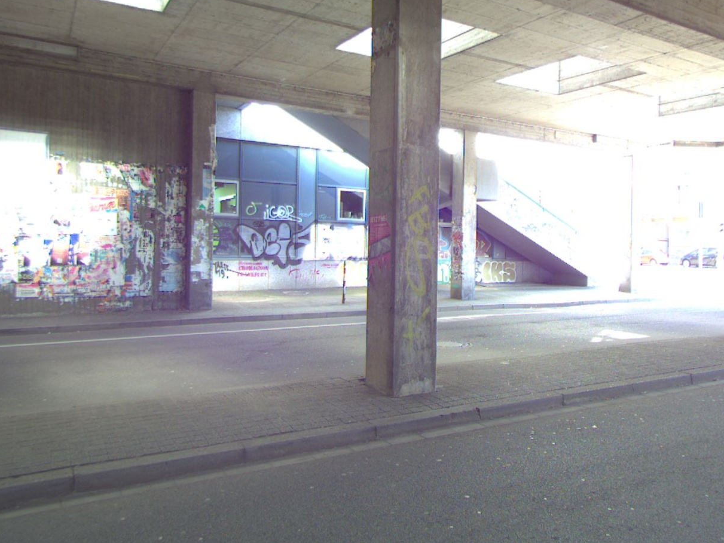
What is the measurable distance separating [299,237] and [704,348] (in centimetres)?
1199

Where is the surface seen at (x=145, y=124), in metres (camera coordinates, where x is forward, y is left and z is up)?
(12.06, 4.36, 2.87)

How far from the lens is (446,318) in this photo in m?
11.4

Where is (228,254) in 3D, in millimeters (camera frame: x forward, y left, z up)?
(16564, 3691, 461)

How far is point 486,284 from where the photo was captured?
18.7 m

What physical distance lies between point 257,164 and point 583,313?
9.56 m

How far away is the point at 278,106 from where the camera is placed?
15.5 metres

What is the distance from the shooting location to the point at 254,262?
16.9 m

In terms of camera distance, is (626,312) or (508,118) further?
(508,118)

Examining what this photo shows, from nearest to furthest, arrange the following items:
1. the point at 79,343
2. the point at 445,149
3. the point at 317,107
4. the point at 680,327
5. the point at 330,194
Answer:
the point at 79,343 → the point at 680,327 → the point at 317,107 → the point at 445,149 → the point at 330,194

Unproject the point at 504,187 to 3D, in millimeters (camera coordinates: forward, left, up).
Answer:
(18754, -4646, 2624)

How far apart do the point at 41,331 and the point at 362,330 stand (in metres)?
6.80

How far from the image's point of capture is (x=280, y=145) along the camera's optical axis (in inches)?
672

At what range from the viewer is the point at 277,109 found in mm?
16865

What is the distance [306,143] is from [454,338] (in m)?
10.1

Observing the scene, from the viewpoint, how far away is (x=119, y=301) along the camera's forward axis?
12043 millimetres

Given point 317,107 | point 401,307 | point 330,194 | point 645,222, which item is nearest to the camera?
point 401,307

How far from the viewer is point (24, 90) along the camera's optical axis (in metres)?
11.0

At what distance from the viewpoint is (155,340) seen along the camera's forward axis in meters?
8.94

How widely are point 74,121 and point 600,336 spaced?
10255 mm

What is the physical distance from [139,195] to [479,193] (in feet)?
30.4

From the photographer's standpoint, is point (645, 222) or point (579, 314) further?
point (645, 222)

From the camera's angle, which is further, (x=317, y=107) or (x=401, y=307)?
(x=317, y=107)
